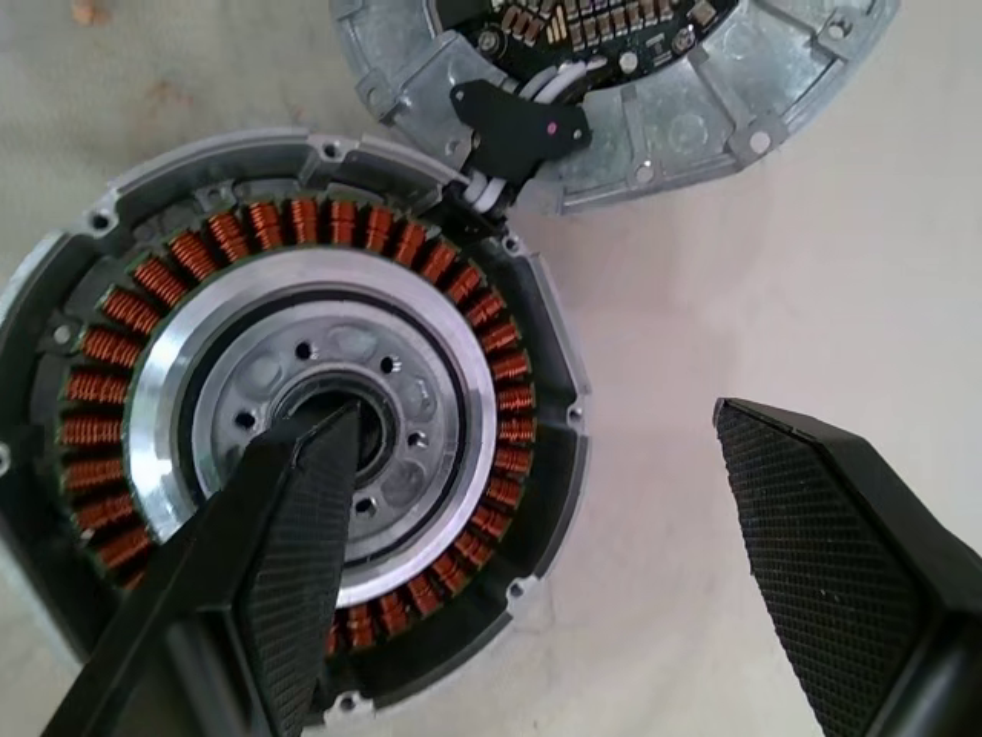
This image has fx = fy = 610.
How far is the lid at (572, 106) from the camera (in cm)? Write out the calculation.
Actual size ≈ 6.9 cm
Edges: (369, 106), (821, 106)
Size in the image = 821 - 369 = 452 px
Distance from the camera = focal length · actual size / size in the image = 610 · 6.9 / 452 = 9.3 cm
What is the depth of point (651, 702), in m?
0.139
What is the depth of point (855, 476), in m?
0.068
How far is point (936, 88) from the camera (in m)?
0.162
